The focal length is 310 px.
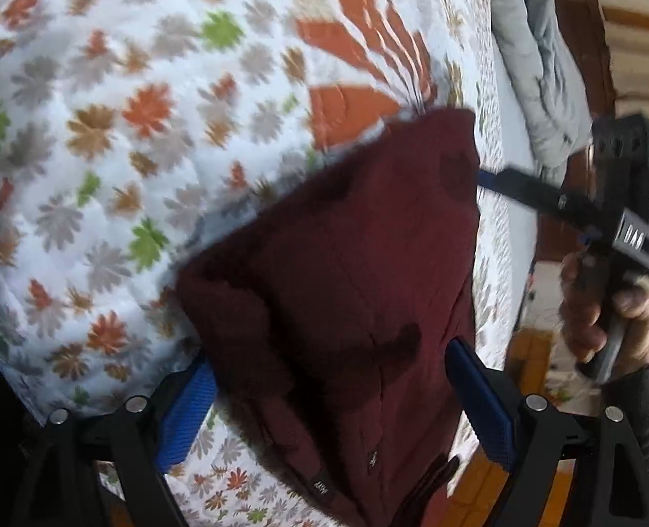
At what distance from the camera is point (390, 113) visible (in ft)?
0.460

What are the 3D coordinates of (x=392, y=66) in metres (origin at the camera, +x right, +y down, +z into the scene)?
(0.036, -0.106, 0.139)

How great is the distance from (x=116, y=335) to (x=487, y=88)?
0.599m

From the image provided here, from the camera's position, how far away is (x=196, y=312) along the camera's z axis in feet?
0.249

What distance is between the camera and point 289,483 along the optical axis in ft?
0.431

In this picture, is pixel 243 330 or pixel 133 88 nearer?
pixel 133 88

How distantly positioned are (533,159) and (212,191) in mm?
1418

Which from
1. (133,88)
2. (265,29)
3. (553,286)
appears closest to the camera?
(133,88)

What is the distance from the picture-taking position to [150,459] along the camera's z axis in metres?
0.046

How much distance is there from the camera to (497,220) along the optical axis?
1.707ft

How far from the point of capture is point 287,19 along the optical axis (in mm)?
80

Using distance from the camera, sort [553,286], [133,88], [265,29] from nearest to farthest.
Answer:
[133,88], [265,29], [553,286]

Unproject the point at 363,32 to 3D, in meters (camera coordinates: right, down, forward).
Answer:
(0.018, -0.109, 0.116)

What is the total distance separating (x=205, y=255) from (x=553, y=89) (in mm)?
1127

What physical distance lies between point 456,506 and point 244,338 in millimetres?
1867

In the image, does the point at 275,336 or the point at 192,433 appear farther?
the point at 275,336

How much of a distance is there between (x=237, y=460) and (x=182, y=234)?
0.306 feet

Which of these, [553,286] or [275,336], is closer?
[275,336]

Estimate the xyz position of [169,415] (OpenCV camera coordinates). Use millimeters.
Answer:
(-37, 36, 61)

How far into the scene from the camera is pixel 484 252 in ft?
1.453

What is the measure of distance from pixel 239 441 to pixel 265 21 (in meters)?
0.150

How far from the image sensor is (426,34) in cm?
18.1

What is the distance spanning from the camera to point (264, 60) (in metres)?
0.079
